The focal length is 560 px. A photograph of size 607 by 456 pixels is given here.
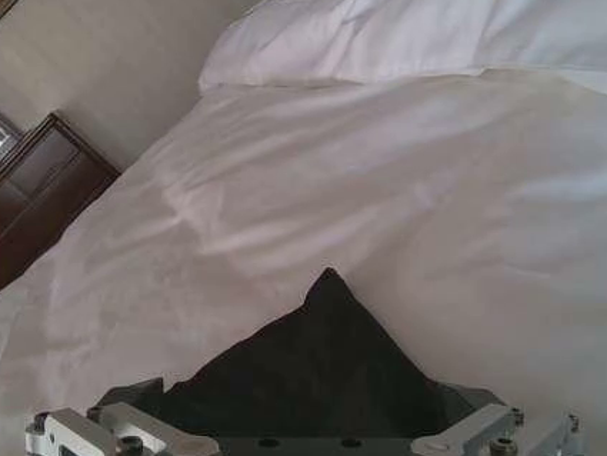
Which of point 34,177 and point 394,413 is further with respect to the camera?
point 34,177

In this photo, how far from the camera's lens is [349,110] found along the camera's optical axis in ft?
2.030

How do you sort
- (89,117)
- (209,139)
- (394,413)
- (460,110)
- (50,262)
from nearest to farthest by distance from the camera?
(394,413) < (460,110) < (209,139) < (50,262) < (89,117)

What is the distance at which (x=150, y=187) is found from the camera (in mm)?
1052

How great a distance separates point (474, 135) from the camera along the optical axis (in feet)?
1.378

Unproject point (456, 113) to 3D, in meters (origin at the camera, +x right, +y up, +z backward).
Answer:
(0.122, 0.091, -0.461)

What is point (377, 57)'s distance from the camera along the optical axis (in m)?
0.596

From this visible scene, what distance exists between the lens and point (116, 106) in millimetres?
3287

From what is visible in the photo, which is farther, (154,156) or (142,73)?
(142,73)

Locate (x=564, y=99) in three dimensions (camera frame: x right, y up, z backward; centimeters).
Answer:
(16.5, 8.1, -36.8)

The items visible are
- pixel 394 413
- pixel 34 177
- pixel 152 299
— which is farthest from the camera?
pixel 34 177

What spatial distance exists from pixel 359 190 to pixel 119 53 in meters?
3.136

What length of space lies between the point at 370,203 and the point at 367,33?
249 mm

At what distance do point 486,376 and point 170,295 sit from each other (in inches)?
15.89

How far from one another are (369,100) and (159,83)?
9.799 ft

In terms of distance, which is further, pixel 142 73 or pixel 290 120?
pixel 142 73

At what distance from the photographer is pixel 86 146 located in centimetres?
285.3

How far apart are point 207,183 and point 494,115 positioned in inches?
16.80

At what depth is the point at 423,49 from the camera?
20.43 inches

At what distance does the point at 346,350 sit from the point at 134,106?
10.701 ft

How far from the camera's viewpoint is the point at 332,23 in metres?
0.725

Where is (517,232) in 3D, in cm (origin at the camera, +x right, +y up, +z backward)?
(11.5, -0.3, -30.8)

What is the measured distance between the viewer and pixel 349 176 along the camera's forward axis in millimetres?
505
